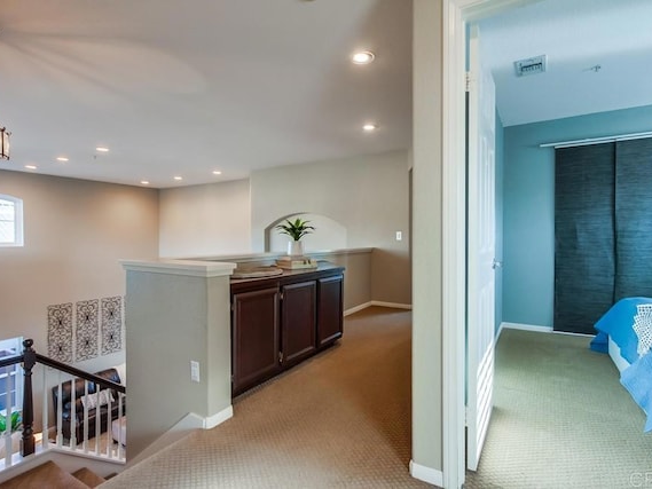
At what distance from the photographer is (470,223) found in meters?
1.64

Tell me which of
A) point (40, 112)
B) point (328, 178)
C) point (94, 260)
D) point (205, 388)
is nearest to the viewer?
point (205, 388)

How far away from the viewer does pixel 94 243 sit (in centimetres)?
815

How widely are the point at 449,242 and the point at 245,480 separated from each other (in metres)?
1.46

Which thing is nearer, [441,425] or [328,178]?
[441,425]

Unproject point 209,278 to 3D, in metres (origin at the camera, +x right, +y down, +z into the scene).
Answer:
(-0.72, 0.21, 2.18)

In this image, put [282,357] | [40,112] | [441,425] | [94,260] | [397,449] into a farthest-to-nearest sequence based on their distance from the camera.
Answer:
[94,260]
[40,112]
[282,357]
[397,449]
[441,425]

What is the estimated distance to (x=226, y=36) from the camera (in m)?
2.23

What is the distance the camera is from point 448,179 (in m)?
1.52

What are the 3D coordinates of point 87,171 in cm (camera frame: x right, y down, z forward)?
(-465, -143, 699)

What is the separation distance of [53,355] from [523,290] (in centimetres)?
864

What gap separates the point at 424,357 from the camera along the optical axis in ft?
5.28

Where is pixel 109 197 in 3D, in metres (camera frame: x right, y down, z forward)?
(-5.10, -1.11, 8.44)

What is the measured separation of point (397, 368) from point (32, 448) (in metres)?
3.05

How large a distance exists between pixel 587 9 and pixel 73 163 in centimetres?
723

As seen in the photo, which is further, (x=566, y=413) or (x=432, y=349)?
(x=566, y=413)

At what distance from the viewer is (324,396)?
8.22 feet

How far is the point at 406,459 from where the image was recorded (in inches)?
69.2

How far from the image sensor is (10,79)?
287 cm

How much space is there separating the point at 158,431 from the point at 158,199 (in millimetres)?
8113

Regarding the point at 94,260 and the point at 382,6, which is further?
the point at 94,260

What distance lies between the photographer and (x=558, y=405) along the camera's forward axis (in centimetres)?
233

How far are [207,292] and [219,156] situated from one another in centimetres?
400
